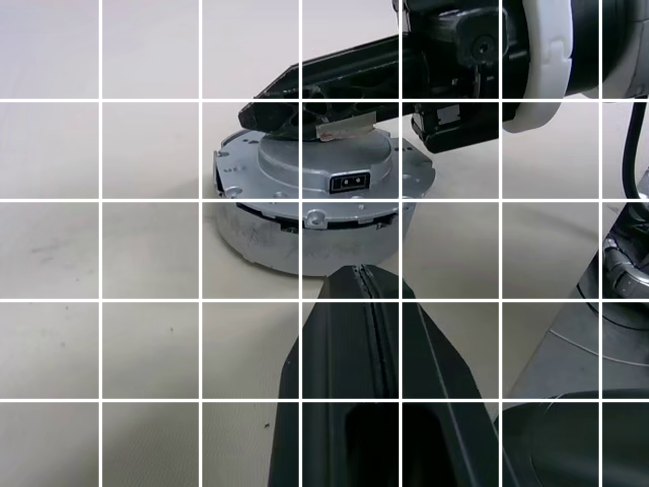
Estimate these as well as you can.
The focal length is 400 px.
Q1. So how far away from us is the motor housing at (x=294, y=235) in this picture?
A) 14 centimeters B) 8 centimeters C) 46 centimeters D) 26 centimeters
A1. A

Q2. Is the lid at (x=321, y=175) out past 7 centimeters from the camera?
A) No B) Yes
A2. B

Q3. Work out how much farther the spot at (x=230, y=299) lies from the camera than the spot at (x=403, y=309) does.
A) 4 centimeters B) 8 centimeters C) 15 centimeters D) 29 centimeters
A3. B

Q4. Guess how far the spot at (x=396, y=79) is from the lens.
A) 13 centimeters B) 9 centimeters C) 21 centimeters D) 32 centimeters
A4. A

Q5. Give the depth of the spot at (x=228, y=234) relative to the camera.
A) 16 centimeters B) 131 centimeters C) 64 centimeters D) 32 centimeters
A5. A

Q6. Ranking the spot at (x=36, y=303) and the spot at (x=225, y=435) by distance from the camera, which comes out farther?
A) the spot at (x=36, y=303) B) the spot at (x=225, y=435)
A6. A

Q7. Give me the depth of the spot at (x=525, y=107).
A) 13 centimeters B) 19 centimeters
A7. A

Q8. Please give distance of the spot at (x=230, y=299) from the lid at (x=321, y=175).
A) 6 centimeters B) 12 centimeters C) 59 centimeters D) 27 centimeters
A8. A

